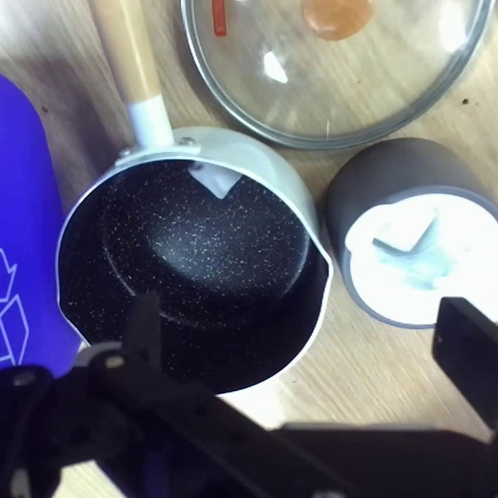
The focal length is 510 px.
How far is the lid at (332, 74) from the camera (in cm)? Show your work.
Real size ≈ 15.6 cm
Opposite edges: (201, 74), (459, 74)
Size in the image = 459 - 201 = 258 px
Distance = focal length · real size / size in the image = 510 · 15.6 / 258 = 30.8 cm
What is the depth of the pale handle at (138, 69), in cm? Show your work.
Real size ≈ 2.2 cm
Opposite edges: (113, 76), (156, 65)
Size in the image = √((156 - 113)² + (76 - 65)²) = 44 px
Distance = focal length · real size / size in the image = 510 · 2.2 / 44 = 25.5 cm
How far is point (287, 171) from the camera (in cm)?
31.3
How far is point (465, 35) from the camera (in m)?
0.297
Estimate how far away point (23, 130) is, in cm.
32.3
